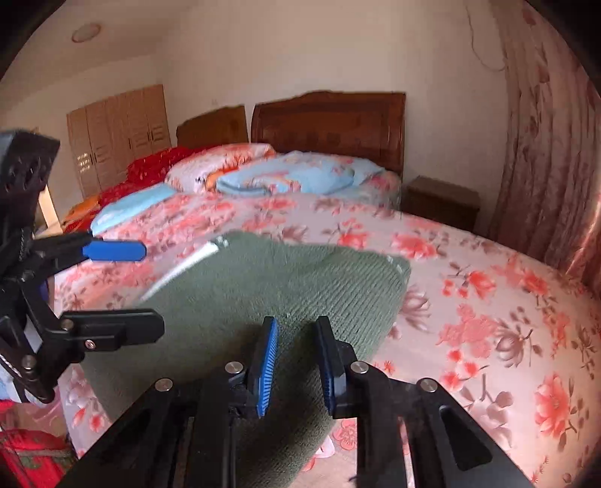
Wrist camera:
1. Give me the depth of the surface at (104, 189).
112.6 inches
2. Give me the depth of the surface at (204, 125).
99.5 inches
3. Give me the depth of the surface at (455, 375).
5.9 inches
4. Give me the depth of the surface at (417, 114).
46.6 inches
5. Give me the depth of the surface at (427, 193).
45.0 inches
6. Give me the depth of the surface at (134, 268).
13.2 inches
